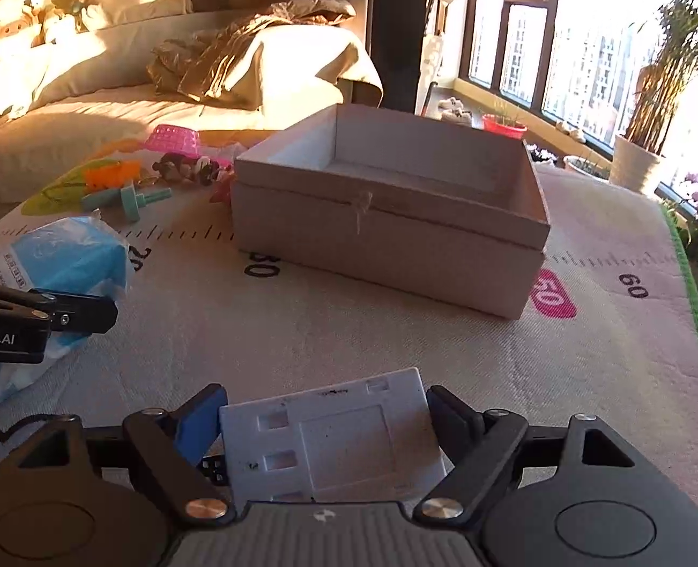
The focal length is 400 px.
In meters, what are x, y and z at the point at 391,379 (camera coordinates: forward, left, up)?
(0.130, -0.014, -0.032)

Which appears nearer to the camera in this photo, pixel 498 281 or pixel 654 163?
pixel 498 281

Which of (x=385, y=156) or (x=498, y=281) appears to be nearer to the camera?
(x=498, y=281)

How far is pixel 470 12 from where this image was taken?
10.680 feet

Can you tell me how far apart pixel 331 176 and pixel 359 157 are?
7.80 inches

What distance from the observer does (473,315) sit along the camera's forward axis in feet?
0.79

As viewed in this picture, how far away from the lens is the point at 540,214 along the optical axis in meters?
0.22

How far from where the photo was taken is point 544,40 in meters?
2.46

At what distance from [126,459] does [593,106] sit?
3.09 metres

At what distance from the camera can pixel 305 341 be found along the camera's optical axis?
21.5 centimetres

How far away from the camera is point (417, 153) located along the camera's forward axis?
0.39 meters

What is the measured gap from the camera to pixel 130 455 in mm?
73

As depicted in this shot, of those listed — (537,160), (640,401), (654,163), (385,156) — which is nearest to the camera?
(640,401)

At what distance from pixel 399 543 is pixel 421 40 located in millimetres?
1641

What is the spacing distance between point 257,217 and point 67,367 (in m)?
0.15

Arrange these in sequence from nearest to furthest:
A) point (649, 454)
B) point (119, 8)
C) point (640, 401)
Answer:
point (649, 454) → point (640, 401) → point (119, 8)

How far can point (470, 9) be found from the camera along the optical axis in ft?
10.62

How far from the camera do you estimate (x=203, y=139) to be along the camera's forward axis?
0.47 m

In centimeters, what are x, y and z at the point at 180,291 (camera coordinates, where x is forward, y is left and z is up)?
(24.0, 10.7, -0.5)

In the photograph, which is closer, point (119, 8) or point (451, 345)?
point (451, 345)

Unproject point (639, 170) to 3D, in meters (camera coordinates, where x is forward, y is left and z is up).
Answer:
(1.466, -1.382, 0.540)

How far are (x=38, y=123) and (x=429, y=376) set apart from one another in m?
1.38

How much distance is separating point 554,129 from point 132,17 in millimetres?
2633
